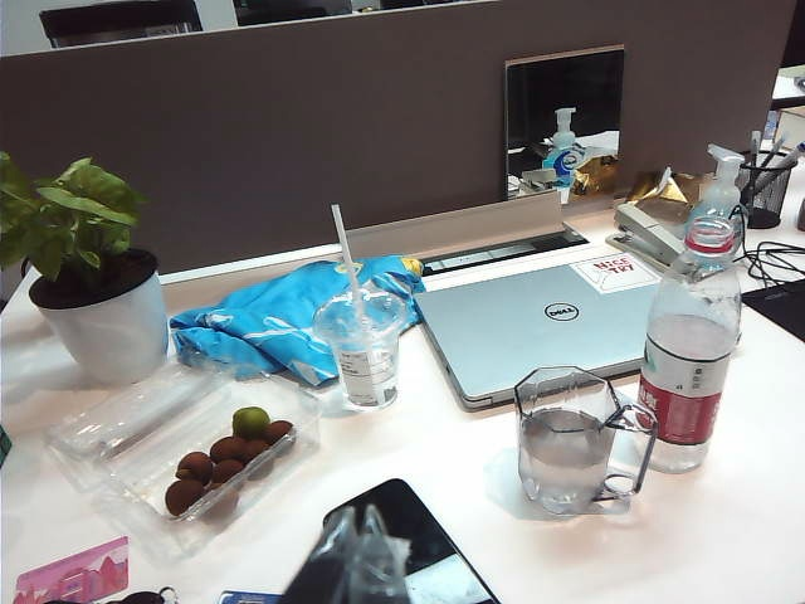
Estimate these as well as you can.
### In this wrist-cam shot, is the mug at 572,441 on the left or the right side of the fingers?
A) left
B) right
B) right

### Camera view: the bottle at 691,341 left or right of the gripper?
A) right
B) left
A) right

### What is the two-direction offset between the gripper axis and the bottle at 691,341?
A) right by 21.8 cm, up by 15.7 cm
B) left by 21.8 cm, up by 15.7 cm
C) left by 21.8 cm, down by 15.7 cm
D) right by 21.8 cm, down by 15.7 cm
D) right by 21.8 cm, down by 15.7 cm

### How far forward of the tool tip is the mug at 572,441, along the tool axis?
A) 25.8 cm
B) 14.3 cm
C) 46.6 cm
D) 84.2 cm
A) 25.8 cm

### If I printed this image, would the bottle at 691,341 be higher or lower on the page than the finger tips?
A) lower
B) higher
B) higher

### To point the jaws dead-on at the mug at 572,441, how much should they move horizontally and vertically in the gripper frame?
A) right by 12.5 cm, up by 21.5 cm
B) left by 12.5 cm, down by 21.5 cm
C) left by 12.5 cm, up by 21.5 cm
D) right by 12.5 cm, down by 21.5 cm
D) right by 12.5 cm, down by 21.5 cm

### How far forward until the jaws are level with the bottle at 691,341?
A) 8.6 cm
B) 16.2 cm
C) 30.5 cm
C) 30.5 cm

